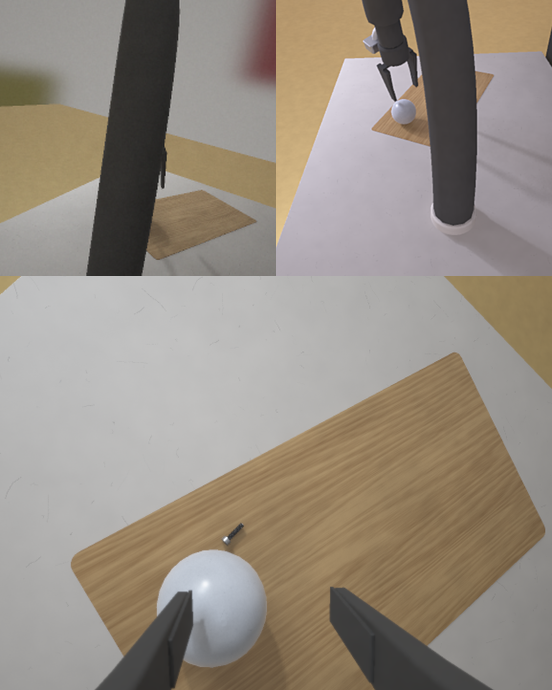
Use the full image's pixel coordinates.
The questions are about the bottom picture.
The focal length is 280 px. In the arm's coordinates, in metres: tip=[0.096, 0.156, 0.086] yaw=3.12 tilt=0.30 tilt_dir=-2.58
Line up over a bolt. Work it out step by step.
Bolt: pixel (232, 534)
Going straight down, the gripper lands at: (248, 594)
Offset right in the image: about 0.005 m, ignoring height (the point only appears left of the landing spot because of the viewpoint)
Offset up in the image: about 0.030 m
Image right, in the arm's axes = (cos(yaw), sin(yaw)) = (cos(3.12), sin(3.12)) = (-1.000, 0.022)
Image up, in the arm's axes = (-sin(yaw), cos(yaw)) = (-0.022, -1.000)
Move = offset right * image right + offset up * image up = 0.005 * (-1.000, 0.022) + 0.030 * (-0.022, -1.000) = (-0.006, -0.030) m
New position = tip + move = (0.096, 0.156) + (-0.006, -0.030) = (0.090, 0.126) m
Distance to move = sqrt((-0.006)^2 + (-0.030)^2) = 0.031 m
Already lined up (within 0.02 m)? 0.031 >= 0.02, so no
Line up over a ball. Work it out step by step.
Ball: pixel (218, 605)
Going straight down, the gripper lands at: (248, 594)
Offset right in the image: about -0.017 m
Offset up in the image: about -0.002 m
Image right, in the arm's axes = (cos(yaw), sin(yaw)) = (cos(3.12), sin(3.12)) = (-1.000, 0.022)
Image up, in the arm's axes = (-sin(yaw), cos(yaw)) = (-0.022, -1.000)
Move = offset right * image right + offset up * image up = -0.017 * (-1.000, 0.022) + (-0.002) * (-0.022, -1.000) = (0.017, 0.002) m
New position = tip + move = (0.096, 0.156) + (0.017, 0.002) = (0.113, 0.158) m
Distance to move = sqrt(0.017^2 + 0.002^2) = 0.017 m
Already lined up (within 0.02 m)? 0.017 < 0.02, so yes
